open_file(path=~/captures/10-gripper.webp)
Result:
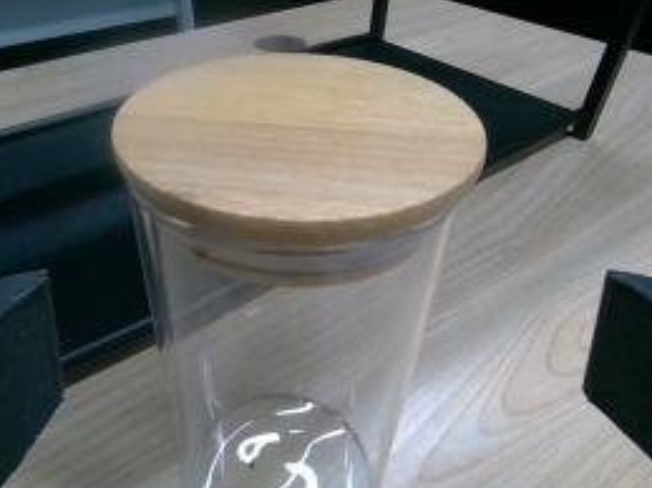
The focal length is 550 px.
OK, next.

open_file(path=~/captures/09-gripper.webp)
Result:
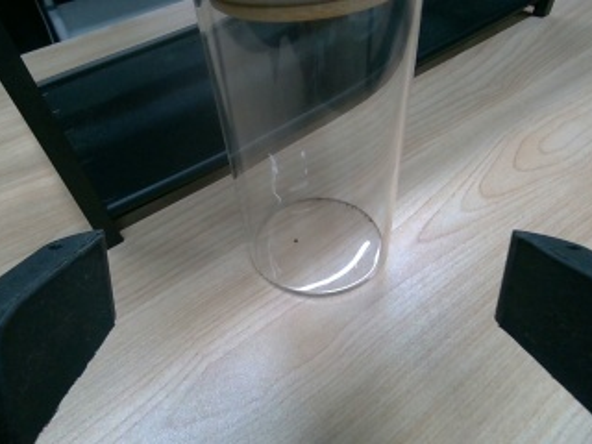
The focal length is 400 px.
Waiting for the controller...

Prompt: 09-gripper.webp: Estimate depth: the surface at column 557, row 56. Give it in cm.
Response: Approximately 30.5 centimeters

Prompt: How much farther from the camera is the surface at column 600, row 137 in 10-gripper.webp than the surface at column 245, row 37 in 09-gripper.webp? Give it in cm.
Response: 29.5 centimeters

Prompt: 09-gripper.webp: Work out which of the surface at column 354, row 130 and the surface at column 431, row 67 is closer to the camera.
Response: The surface at column 354, row 130

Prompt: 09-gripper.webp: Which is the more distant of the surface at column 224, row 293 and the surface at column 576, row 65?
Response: The surface at column 576, row 65

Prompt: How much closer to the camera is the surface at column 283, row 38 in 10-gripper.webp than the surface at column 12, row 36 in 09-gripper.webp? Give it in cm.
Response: 112.6 centimeters

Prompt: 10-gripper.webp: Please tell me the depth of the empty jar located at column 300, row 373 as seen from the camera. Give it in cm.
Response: Approximately 10.2 centimeters

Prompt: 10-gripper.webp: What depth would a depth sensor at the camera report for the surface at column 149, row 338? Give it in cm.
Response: Approximately 22.1 centimeters

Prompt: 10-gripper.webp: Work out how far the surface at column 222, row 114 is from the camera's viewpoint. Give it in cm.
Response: Approximately 10.1 centimeters

